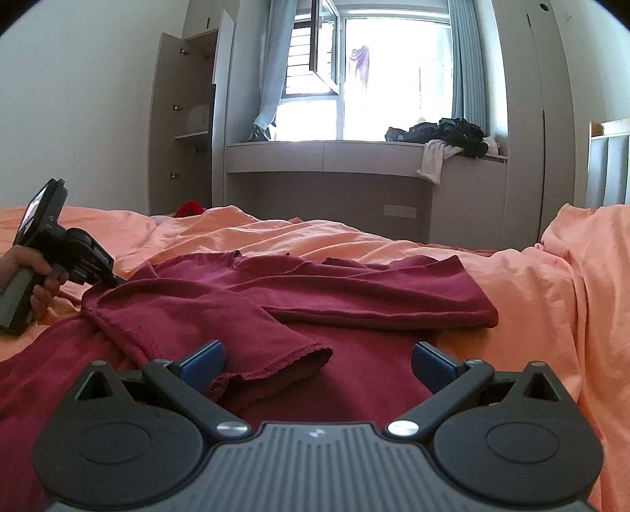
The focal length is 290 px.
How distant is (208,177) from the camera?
66.77 inches

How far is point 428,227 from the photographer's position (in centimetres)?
169.3

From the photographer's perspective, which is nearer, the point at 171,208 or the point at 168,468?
the point at 168,468

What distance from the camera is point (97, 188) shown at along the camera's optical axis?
137.8 centimetres

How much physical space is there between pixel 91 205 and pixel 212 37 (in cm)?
161.8

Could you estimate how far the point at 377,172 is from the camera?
1.653 m

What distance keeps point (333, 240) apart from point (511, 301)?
36.1cm

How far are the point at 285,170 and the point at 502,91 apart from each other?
155.8 cm

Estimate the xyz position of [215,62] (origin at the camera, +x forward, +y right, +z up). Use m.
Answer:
(1.451, -0.676, 1.384)

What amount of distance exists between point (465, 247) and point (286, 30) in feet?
7.374

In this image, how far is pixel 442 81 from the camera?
202.2cm

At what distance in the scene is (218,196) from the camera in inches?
71.27

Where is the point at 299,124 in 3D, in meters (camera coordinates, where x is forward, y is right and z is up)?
(2.325, -0.175, 1.324)

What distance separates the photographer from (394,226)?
7.310 feet

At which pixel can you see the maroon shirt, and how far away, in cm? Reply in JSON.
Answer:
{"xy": [315, 299], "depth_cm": 24.4}

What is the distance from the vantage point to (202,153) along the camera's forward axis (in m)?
2.290

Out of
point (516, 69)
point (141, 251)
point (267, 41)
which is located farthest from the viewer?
point (267, 41)

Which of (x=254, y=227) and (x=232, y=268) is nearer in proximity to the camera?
(x=232, y=268)
